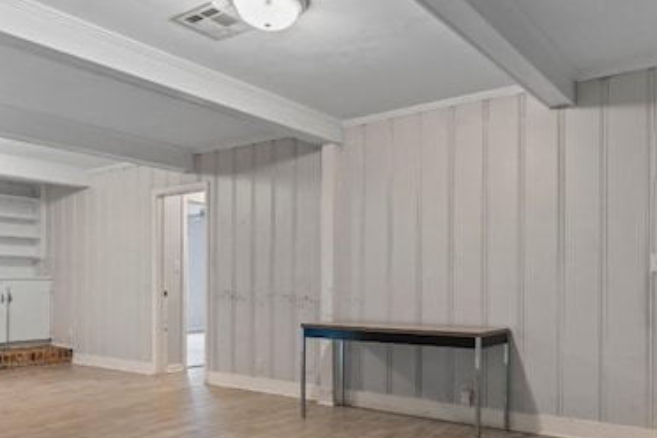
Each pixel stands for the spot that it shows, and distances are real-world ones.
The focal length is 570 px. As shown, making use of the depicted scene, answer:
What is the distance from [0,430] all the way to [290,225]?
8.67 ft

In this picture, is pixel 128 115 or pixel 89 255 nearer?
pixel 128 115

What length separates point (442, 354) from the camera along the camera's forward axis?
415 centimetres

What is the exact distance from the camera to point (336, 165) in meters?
5.02

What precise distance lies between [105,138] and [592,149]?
4.23 m

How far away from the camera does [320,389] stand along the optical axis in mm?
4865

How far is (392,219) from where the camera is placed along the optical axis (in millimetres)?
4594

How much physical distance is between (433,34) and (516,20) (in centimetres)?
50

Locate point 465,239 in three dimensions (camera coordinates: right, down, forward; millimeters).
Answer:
(1013, 150, 4127)

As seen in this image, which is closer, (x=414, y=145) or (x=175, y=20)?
(x=175, y=20)

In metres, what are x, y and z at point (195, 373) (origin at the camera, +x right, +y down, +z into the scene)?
(-1.48, 1.76, 6.61)

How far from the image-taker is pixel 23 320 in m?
8.07

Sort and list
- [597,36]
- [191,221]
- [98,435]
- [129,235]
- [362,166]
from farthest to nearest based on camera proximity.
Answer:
[191,221] > [129,235] > [362,166] > [98,435] > [597,36]

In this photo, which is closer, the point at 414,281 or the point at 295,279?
the point at 414,281

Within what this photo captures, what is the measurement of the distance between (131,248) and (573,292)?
5.27 metres

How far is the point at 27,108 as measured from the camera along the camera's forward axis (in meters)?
4.96

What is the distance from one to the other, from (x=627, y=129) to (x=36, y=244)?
7.80 m

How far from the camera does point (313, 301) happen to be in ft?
16.7

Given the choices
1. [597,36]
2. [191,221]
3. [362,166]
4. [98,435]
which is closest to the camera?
[597,36]

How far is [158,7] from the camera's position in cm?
309

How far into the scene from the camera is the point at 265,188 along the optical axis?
5.60m

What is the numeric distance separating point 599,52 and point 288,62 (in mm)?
1887

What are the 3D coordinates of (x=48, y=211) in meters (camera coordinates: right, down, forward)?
(-3.75, -0.06, 8.47)
